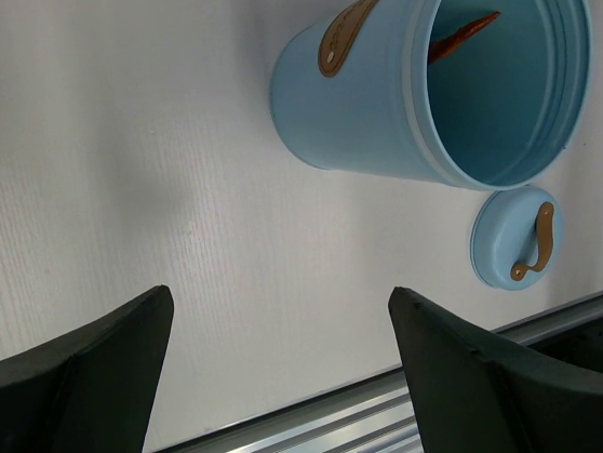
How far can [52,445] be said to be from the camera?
0.069 metres

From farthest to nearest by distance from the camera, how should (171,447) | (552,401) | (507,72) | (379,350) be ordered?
(379,350) > (171,447) > (507,72) > (552,401)

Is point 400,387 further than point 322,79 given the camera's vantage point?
Yes

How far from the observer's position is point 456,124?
10.73 inches

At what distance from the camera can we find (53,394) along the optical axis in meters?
0.070

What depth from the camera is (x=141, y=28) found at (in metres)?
0.253

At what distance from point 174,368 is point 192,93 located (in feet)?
0.634

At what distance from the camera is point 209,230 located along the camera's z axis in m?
0.295

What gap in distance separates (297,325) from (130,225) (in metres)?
0.154

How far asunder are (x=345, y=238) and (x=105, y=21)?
0.223m

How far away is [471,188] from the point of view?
7.78 inches

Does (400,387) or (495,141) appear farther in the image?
(400,387)

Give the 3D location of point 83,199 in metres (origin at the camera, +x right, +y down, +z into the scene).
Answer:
(-0.135, -0.017, 0.256)

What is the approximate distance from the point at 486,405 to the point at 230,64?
25.9 cm

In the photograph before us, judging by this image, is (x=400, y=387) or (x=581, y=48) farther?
(x=400, y=387)

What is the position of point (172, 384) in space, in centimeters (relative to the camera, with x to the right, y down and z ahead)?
(-9.5, 11.7, 30.3)

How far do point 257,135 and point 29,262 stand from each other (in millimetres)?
167

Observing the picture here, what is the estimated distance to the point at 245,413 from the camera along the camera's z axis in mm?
336

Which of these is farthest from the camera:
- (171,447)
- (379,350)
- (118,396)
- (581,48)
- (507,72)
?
(379,350)

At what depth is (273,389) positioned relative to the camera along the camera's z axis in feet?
1.127

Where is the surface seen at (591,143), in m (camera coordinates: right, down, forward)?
(0.315, -0.090, 0.466)

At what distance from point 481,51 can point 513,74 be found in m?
0.024

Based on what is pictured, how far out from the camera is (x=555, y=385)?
65mm
